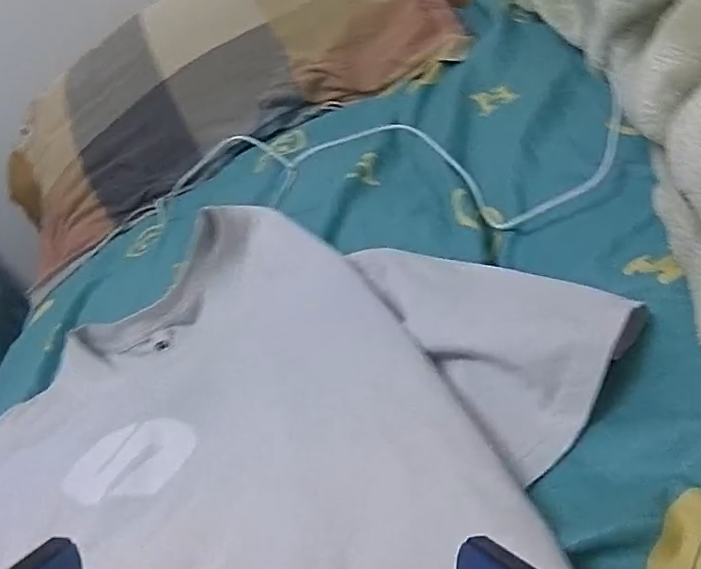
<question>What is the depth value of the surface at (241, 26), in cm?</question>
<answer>97.5 centimetres.</answer>
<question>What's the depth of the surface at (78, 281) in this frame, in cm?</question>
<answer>87.3 centimetres.</answer>
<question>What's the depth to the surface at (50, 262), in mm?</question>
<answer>1003 millimetres.</answer>
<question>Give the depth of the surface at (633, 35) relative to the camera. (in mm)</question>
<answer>359 millimetres.</answer>
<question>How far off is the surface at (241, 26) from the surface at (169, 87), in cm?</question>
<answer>13.8 centimetres.</answer>
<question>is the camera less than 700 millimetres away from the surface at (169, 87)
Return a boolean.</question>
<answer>False</answer>
